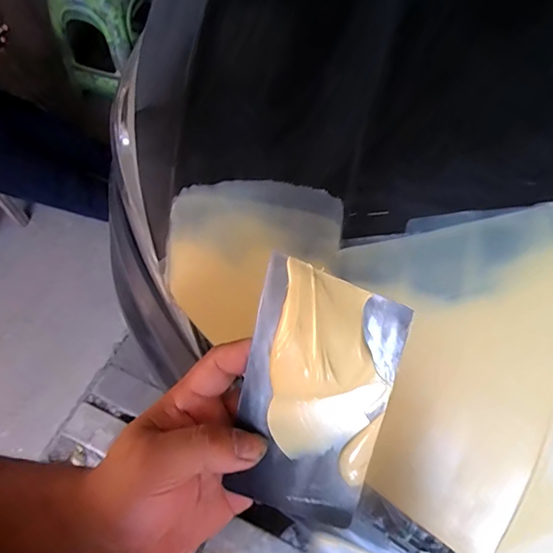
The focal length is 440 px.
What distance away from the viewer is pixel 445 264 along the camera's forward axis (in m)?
0.36

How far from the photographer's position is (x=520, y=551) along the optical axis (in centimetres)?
32.7

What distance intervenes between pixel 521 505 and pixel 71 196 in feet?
4.49

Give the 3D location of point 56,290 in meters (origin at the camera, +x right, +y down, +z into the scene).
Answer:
(-0.728, 0.046, 1.443)

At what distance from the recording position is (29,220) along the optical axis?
1467mm

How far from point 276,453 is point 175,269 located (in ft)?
0.75

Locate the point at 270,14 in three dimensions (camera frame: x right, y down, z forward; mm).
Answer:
(-6, -276, 459)

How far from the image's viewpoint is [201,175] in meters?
0.42

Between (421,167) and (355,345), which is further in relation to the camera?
(421,167)

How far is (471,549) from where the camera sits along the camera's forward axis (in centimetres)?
33.8

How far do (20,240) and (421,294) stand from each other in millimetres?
1479

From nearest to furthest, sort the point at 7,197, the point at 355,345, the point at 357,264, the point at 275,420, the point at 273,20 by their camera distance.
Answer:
1. the point at 355,345
2. the point at 275,420
3. the point at 357,264
4. the point at 273,20
5. the point at 7,197

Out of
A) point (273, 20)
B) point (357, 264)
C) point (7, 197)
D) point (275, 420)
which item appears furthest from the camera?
point (7, 197)

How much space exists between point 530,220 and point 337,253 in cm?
16.3

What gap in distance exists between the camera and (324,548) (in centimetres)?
21.7

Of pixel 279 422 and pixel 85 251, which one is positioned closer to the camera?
pixel 279 422

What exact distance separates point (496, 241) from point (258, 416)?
25.6 cm

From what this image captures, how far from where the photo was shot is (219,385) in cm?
23.8

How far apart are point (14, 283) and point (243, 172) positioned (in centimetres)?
129.3

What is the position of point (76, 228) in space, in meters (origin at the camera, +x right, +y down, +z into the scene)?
(-0.683, -0.165, 1.487)

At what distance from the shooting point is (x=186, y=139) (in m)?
0.43

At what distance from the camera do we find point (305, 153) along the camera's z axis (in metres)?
0.42

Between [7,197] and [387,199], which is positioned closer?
[387,199]
